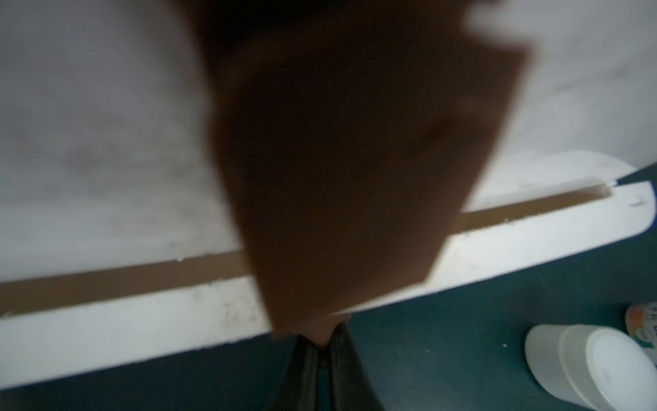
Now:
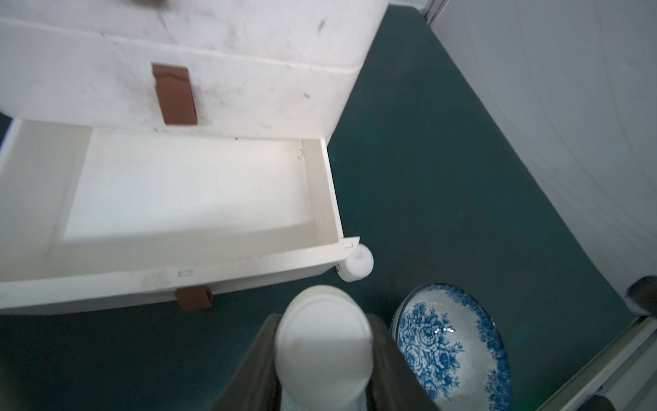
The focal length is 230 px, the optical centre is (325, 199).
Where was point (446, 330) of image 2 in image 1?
out of view
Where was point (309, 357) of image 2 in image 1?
moved
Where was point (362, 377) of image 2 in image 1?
moved
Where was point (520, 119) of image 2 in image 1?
out of view
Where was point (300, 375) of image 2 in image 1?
moved
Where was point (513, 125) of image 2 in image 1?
out of view
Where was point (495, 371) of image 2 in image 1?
out of view
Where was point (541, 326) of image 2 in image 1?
out of view
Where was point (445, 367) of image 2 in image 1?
out of view
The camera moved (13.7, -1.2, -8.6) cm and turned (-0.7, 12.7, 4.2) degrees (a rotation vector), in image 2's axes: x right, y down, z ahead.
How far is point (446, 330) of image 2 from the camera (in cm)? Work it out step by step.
In image 1: out of view, so can't triangulate
Estimated depth: about 24.5 cm
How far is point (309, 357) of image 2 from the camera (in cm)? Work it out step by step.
In image 1: it moved, so can't triangulate
Estimated depth: about 7.5 cm
